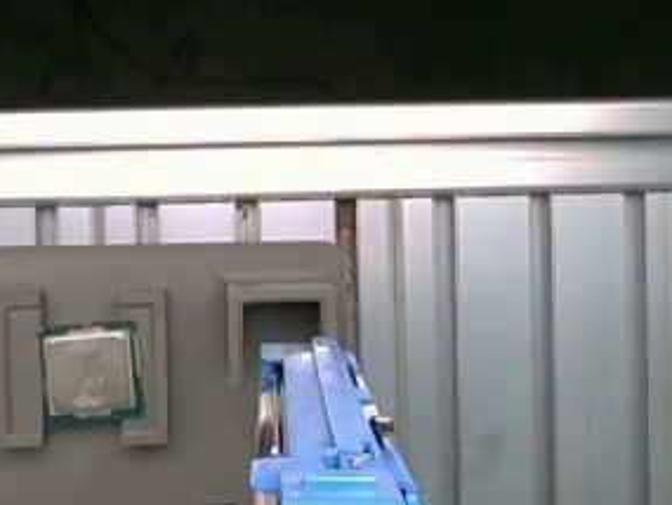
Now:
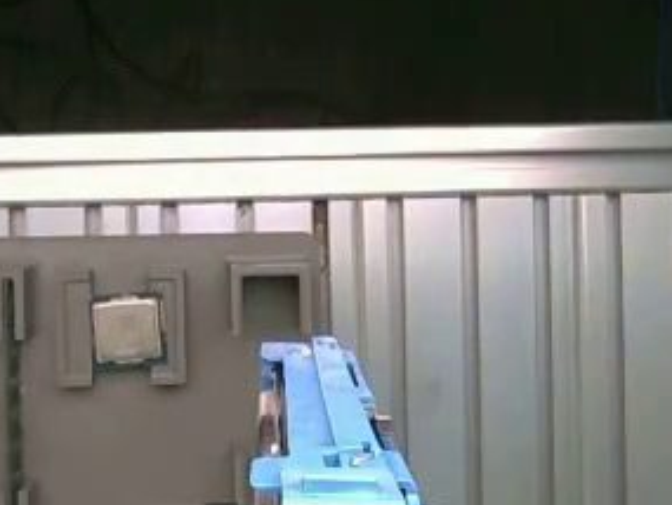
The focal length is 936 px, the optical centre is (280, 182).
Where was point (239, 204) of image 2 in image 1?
[239, 203]
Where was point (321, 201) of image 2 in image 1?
[347, 200]
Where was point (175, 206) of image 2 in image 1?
[155, 207]
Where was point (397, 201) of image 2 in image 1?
[446, 201]
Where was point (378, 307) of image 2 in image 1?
[422, 344]
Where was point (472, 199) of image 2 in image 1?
[544, 198]
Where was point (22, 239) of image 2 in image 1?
out of view
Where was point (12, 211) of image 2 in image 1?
out of view
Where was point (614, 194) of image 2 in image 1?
out of view
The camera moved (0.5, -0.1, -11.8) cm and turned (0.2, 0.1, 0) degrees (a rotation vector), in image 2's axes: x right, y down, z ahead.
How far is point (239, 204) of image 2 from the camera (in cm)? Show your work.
In image 1: (239, 203)
Lens distortion: small
With the camera's turn undone = (239, 203) rotated by (-0.2, -0.1, 0) degrees = (237, 206)
Shift in x = 237 - 239 = -2 px, too small to triangulate
Depth ≈ 49.3 cm
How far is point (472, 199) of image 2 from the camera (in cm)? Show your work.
In image 1: (544, 198)
Lens distortion: small
With the camera's turn undone = (544, 198) rotated by (-0.2, -0.1, 0) degrees = (542, 201)
Shift in x = 542 - 472 = 70 px
Pixels from centre = 542 - 280 = 262 px
Depth = (focal length · move right - pixels from centre · move ahead) / shift = (936 · 0.5 - 262 · (-11.8)) / 70 = (468 - (-3091.6)) / 70 = 3559.6 / 70 = 50.9 cm
